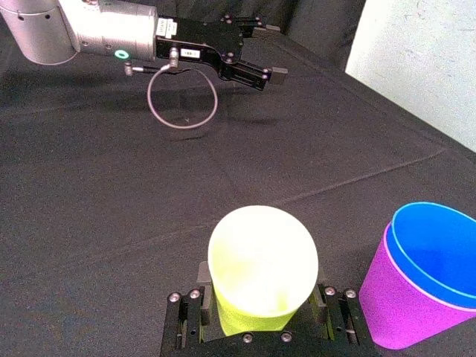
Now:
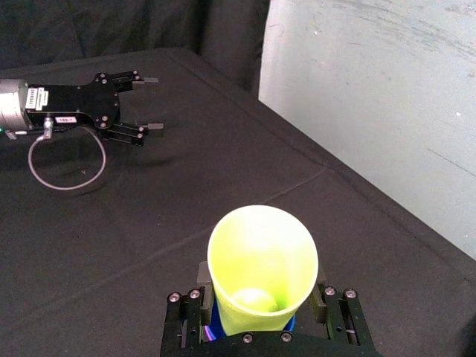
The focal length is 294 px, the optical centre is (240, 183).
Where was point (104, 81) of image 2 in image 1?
[229, 21]
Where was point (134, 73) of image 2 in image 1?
[257, 19]
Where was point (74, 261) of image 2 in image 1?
[185, 198]
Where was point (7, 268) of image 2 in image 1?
[119, 194]
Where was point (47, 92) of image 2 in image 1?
[175, 24]
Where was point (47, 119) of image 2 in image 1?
[174, 49]
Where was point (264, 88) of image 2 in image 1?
hidden
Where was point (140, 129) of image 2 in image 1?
[265, 71]
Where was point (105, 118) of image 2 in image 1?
[231, 55]
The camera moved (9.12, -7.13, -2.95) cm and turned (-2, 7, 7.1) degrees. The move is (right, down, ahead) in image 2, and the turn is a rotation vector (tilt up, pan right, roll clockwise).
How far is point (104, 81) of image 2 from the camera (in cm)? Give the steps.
In image 1: (229, 21)
Lens distortion: small
Without the rotation = (229, 21) rotated by (2, -7, -7.1) degrees = (171, 10)
Disparity in y = 10 - 81 = -71 px
Pixels from centre = 10 - 183 = -173 px
Depth = (focal length * move down - pixels from centre * move ahead) / disparity = (294 * (-7.13) - (-173) * (-2.95)) / (-71) = (-2096.22 - 510.35) / (-71) = -2606.57 / (-71) = 36.7 cm
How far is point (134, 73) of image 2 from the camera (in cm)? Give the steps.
In image 1: (257, 19)
Lens distortion: small
Without the rotation = (257, 19) rotated by (2, -7, -7.1) degrees = (200, 6)
Disparity in y = 6 - 73 = -67 px
Pixels from centre = 6 - 183 = -177 px
Depth = (focal length * move down - pixels from centre * move ahead) / disparity = (294 * (-7.13) - (-177) * (-2.95)) / (-67) = (-2096.22 - 522.15) / (-67) = -2618.37 / (-67) = 39.1 cm
